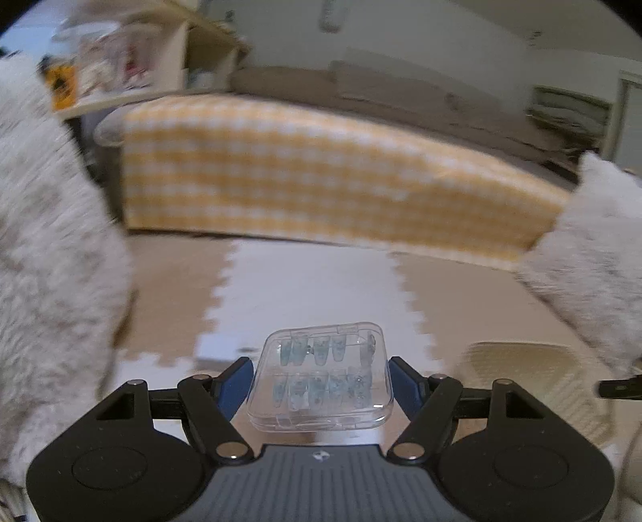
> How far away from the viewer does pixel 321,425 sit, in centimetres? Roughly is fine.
Around 12 cm
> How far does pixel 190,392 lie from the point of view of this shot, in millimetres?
Around 88 mm
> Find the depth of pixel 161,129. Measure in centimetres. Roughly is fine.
Around 39 cm
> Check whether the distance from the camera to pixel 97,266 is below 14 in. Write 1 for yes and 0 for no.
1
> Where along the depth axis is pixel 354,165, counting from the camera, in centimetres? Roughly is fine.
Around 44 cm
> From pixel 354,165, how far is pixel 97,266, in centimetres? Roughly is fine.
Around 39 cm
